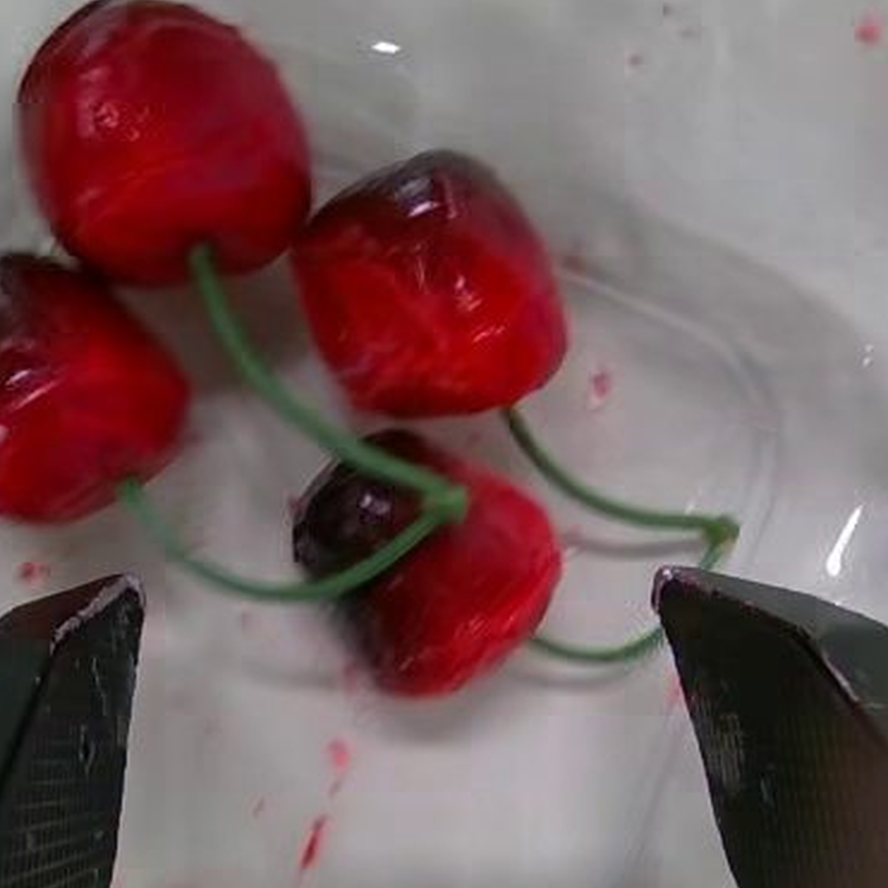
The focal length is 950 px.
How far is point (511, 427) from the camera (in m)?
0.119
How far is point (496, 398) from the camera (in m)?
0.107
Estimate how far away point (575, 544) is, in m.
0.121
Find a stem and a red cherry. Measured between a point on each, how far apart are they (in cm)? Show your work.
Stem: at (309, 590), depth ~ 11.3 cm
Red cherry: at (161, 128), depth ~ 9.5 cm
Difference in the image plane ~ 5.0 cm
Depth difference = 11.3 - 9.5 = 1.8 cm
Total distance = sqrt(difference in the image plane**2 + depth difference**2) = sqrt(5.0**2 + 1.8**2) = 5.3 cm
